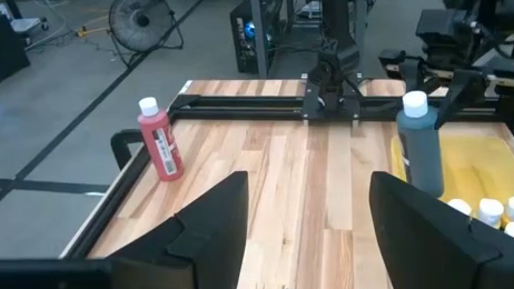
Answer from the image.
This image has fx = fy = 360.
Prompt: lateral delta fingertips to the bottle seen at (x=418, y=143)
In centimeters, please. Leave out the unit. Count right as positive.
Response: 16.2

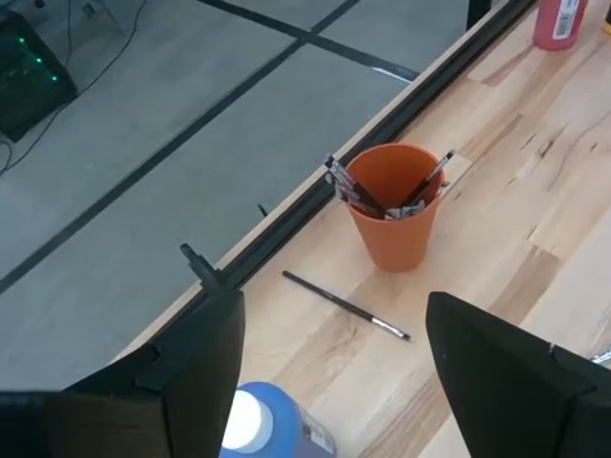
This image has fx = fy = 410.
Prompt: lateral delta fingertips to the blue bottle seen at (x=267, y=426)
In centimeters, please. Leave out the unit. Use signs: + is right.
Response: -3.0

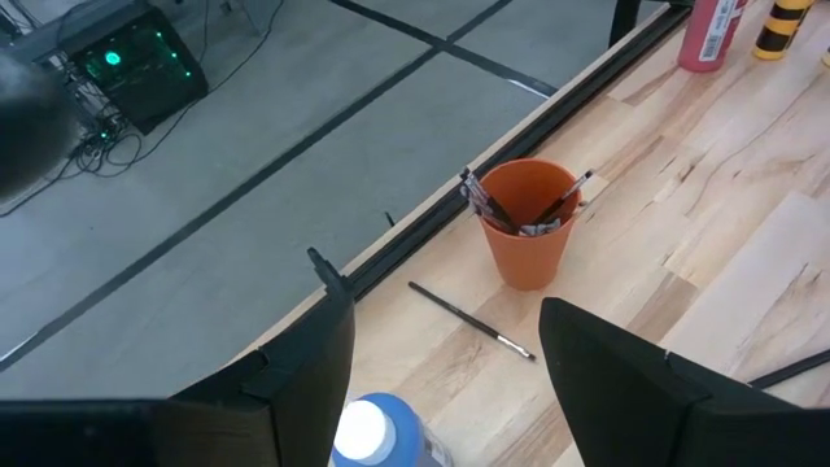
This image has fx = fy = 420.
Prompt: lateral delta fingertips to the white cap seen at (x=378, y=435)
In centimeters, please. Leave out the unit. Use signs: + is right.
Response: -2.9

